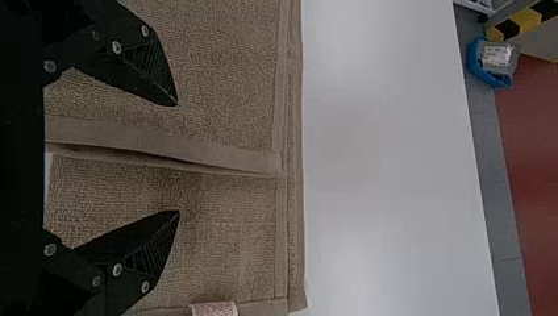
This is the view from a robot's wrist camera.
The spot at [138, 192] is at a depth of 0.2 metres.
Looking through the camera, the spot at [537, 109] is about 1.9 metres away.
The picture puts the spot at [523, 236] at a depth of 1.7 metres.
